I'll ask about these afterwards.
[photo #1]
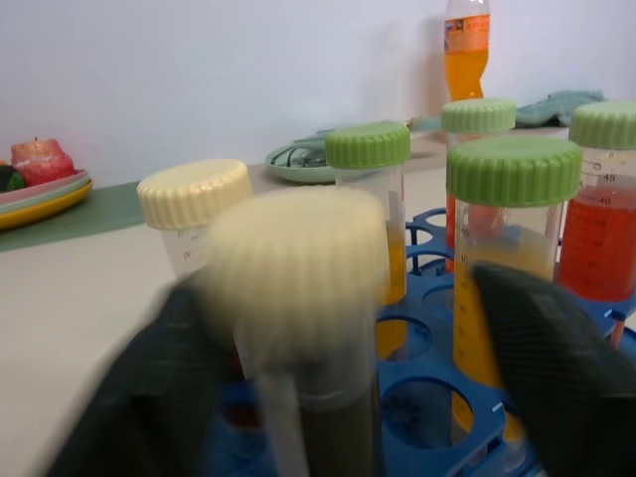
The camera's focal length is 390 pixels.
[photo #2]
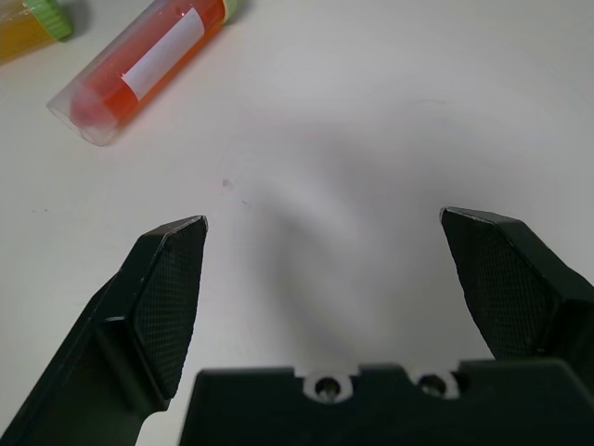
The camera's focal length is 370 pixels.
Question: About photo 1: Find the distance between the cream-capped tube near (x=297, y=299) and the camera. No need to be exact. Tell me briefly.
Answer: The camera is 64 mm from the cream-capped tube near (x=297, y=299).

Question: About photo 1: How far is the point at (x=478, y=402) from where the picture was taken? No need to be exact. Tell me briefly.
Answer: 119 mm, roughly.

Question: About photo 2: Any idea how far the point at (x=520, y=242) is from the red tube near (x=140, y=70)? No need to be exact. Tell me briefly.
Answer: Best guess: 177 mm.

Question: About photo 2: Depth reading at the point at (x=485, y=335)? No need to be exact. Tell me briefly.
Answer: The point at (x=485, y=335) sits about 80 mm away.

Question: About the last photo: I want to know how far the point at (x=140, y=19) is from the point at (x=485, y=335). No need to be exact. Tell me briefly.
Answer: 201 mm or so.

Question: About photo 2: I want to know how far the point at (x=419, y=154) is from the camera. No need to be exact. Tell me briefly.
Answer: Depth: 164 mm.

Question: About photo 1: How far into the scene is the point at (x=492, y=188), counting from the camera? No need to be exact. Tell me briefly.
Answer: Around 98 mm.

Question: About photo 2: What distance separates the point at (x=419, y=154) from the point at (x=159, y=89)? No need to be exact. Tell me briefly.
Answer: My estimate is 135 mm.

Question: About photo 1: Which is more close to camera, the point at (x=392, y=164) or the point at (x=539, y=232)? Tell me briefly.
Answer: Should be the point at (x=539, y=232).

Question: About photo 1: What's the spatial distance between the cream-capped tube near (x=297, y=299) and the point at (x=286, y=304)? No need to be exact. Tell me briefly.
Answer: Around 2 mm.

